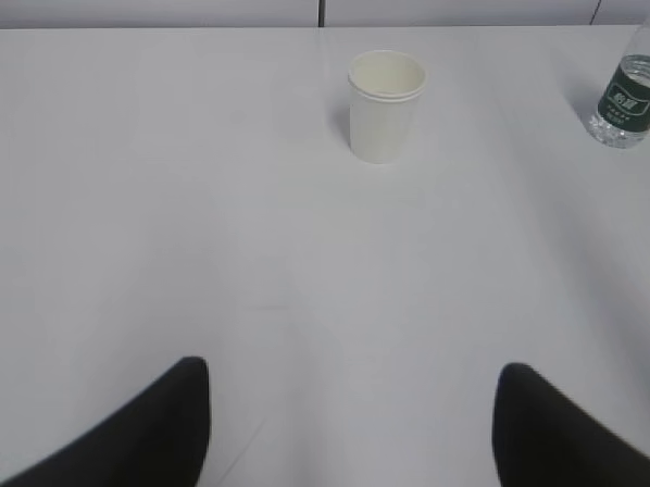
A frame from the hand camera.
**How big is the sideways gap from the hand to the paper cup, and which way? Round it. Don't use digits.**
Right three centimetres.

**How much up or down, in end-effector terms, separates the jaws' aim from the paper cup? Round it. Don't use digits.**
Up four centimetres.

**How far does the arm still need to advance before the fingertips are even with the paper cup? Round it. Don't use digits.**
Forty-three centimetres.

